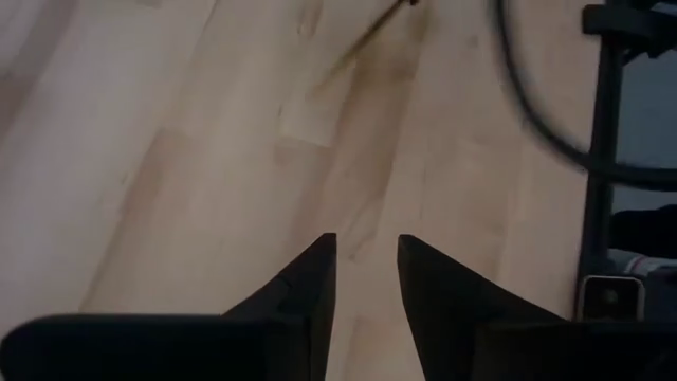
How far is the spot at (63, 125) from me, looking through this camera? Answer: 266 mm
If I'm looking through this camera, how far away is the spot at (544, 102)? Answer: 289 mm
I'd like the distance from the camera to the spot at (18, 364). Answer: 35 mm
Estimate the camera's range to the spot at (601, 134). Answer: 284 mm
